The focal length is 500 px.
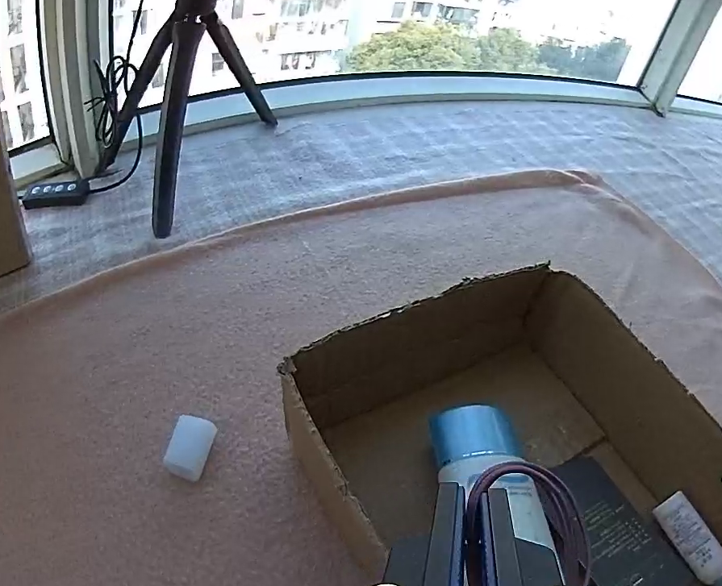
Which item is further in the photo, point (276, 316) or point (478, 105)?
point (478, 105)

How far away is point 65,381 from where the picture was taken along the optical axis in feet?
0.85

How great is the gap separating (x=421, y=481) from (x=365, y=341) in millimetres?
75

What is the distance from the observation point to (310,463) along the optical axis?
21.2cm

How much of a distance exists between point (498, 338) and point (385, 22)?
43.1cm

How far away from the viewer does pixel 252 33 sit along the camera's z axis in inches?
18.59

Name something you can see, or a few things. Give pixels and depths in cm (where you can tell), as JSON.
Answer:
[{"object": "open cardboard box", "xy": [340, 496], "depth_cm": 17.2}, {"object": "purple hair tie", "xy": [561, 520]}, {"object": "small white cap", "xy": [190, 447], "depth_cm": 22.7}]

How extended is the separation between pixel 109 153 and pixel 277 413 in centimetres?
30.8

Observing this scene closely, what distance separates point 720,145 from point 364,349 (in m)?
0.91

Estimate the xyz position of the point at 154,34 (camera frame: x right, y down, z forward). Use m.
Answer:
(-0.195, -0.233, 0.376)

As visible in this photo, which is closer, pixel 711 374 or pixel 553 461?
pixel 553 461

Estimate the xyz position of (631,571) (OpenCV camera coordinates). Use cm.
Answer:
(12.7, 13.4, 18.6)

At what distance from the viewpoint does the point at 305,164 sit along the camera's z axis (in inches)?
17.46

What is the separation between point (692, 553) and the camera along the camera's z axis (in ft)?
0.60

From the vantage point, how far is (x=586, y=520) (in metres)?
0.21

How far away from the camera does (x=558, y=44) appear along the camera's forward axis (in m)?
0.65

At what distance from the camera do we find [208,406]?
25.6cm

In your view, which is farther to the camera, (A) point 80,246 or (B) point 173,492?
(A) point 80,246
